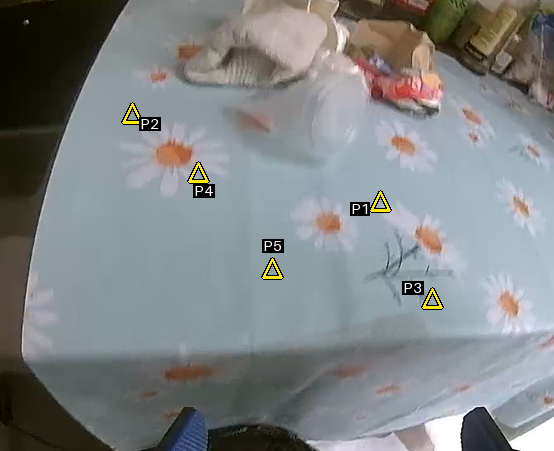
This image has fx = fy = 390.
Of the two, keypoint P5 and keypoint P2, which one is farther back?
keypoint P2
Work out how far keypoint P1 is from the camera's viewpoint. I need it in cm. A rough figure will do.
26
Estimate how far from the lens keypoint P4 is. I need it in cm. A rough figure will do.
23
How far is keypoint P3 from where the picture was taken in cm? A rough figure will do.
22
